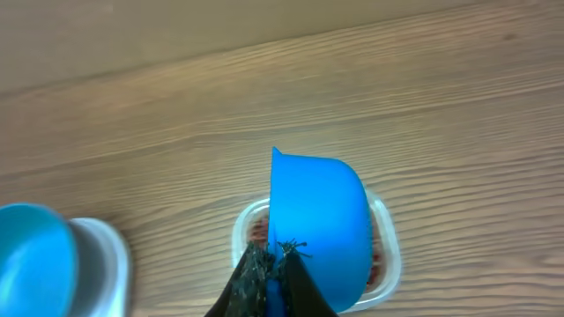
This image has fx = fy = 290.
range to the point at (387, 215) (inches) = 11
sensor-to-point at (264, 79) distance (inches) = 17
farther-by the point at (135, 87) vs the point at (545, 248) (inches) = 6
depth at the point at (261, 255) (inches) = 3
the point at (406, 47) z distance from camera (inches) = 17
camera range to the point at (537, 186) (inches) = 13
